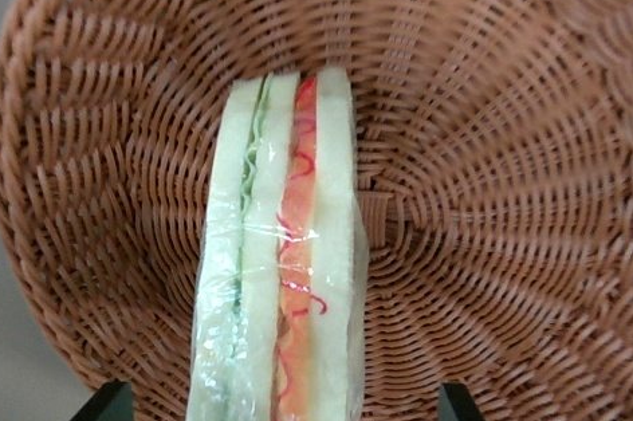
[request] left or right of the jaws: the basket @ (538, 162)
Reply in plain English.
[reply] With respect to the fingers, the basket @ (538, 162) is located on the right.
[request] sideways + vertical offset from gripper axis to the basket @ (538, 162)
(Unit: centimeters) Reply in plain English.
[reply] To center the basket @ (538, 162) on the tool axis, the gripper moves 9.9 cm right and 6.8 cm up.
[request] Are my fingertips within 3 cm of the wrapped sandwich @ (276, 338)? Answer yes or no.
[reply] Yes.
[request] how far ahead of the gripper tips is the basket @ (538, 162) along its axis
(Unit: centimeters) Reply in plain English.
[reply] The approach-axis offset between the TCP and the basket @ (538, 162) is 6.1 cm.
